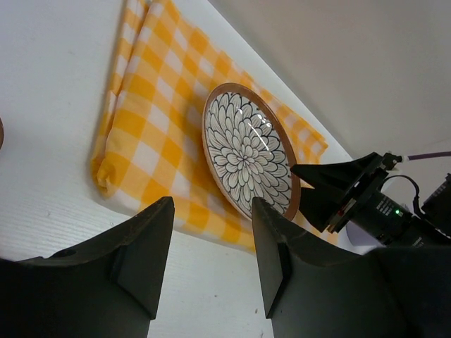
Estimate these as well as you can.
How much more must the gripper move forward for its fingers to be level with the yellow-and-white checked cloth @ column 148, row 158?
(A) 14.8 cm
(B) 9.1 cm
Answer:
B
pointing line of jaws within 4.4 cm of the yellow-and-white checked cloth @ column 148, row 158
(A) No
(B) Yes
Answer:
A
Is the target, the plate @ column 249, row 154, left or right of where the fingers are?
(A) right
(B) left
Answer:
A
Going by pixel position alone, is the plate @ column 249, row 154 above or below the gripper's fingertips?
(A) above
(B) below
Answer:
A
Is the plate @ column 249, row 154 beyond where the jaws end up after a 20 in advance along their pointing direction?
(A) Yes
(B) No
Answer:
B
